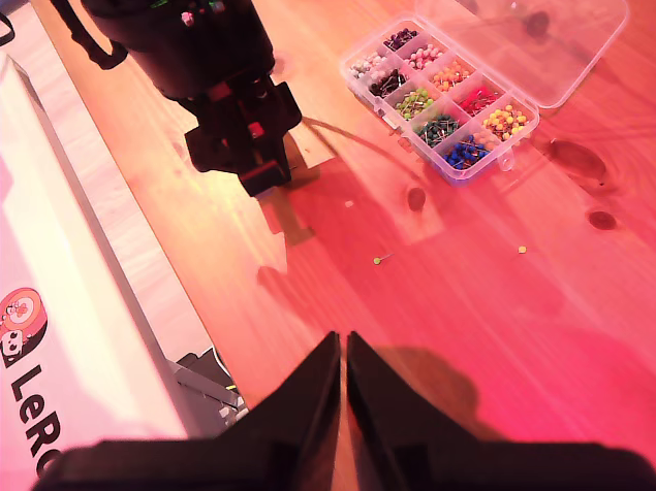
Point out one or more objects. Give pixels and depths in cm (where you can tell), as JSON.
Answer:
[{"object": "clear plastic box", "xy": [451, 96]}, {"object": "green-headed pin", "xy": [378, 260], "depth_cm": 27.4}]

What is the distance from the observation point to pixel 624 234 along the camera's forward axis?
249mm

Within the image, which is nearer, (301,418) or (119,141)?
(301,418)

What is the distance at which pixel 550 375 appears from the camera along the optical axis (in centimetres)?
23.0

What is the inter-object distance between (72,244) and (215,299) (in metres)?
0.106

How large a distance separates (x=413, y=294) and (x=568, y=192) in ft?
0.347

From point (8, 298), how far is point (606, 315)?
352mm

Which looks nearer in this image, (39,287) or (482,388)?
(482,388)

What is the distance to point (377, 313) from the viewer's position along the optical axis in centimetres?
26.3

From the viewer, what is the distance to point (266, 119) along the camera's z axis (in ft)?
0.736

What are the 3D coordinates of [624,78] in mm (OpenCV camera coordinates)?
(182, -102, 285)

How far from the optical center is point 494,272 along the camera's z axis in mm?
257

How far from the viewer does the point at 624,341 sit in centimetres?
22.9

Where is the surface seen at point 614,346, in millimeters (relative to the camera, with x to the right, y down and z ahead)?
(141, 50, 229)

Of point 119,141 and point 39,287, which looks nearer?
point 39,287

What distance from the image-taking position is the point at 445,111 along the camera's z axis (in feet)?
0.966

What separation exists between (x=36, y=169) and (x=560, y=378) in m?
0.367

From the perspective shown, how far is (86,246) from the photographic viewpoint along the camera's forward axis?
0.312 metres
